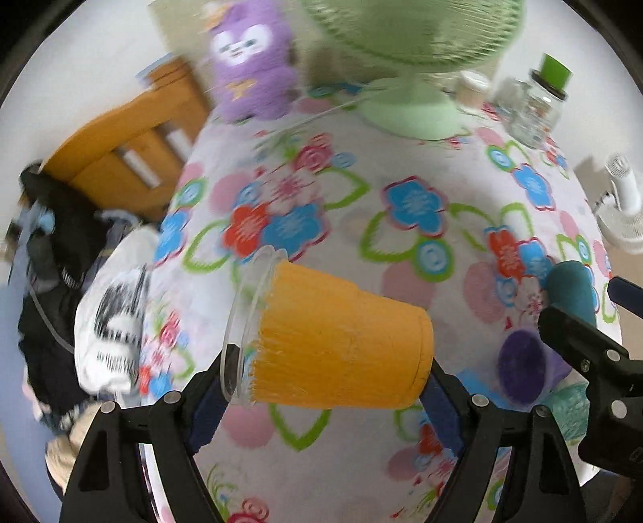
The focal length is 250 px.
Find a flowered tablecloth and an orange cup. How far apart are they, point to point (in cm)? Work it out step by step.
Flowered tablecloth: pixel (402, 225), depth ≈ 24.8 cm
Orange cup: pixel (338, 342), depth ≈ 8.5 cm
Gap across the image ≈ 11.1 cm
Depth gap = 24.8 − 8.5 = 16.3 cm
Total distance = √(gap across the image² + depth gap²) = √(11.1² + 16.3²) = 19.7 cm
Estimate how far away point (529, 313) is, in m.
0.203
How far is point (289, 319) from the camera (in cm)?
8.3
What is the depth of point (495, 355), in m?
0.196
